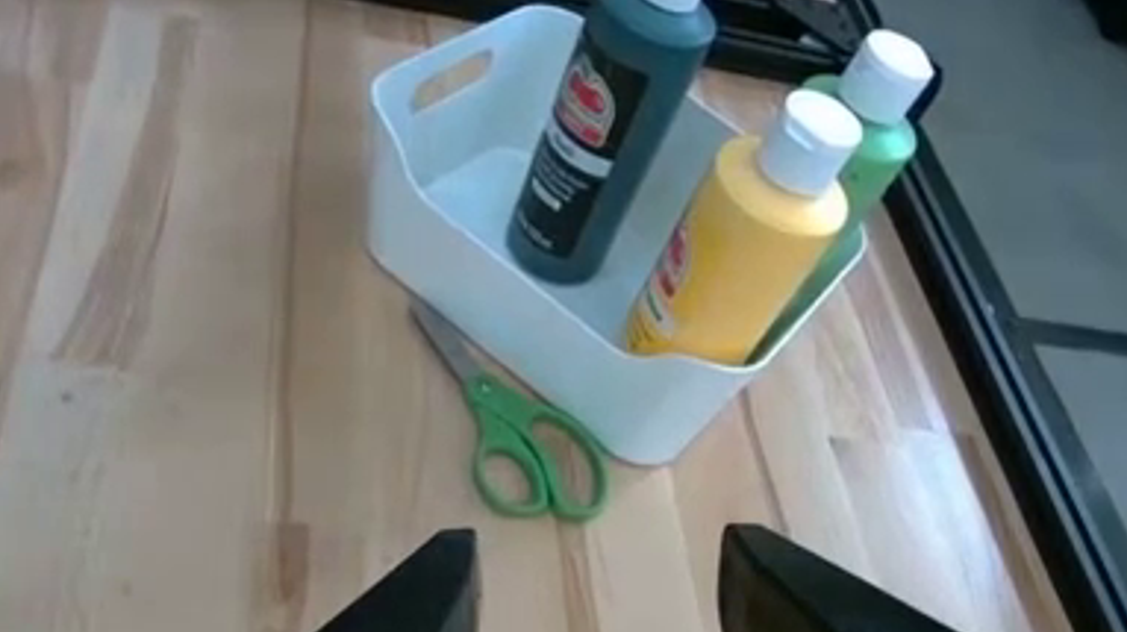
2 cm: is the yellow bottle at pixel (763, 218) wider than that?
yes

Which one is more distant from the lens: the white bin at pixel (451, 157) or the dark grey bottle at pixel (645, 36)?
white bin

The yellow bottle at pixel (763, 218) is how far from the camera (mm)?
309

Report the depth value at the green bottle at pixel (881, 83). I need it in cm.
34.2

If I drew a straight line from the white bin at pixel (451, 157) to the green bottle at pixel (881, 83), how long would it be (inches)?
8.2

